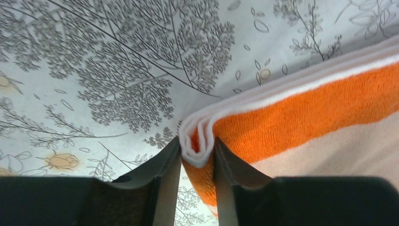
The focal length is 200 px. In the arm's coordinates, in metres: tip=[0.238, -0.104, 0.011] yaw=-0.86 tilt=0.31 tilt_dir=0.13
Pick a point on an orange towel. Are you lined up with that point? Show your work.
Orange towel: pixel (306, 101)
Spot straight below the gripper: (196, 141)
Offset right in the image ≈ 0.072 m
Offset up in the image ≈ 0.032 m
Image right, in the arm's axes = (cos(yaw), sin(yaw)) = (cos(-0.86), sin(-0.86)) = (0.652, -0.758)
Image up, in the arm's axes = (-sin(yaw), cos(yaw)) = (0.758, 0.652)
Move = offset right × image right + offset up × image up = 0.072 × (0.652, -0.758) + 0.032 × (0.758, 0.652) = (0.071, -0.034) m
Goal = tip + move = (0.238, -0.104) + (0.071, -0.034) = (0.309, -0.138) m
Length of the move = √(0.071² + (-0.034)²) = 0.079 m
Lined up (within 0.02 m)? 0.079 ≥ 0.02, so no
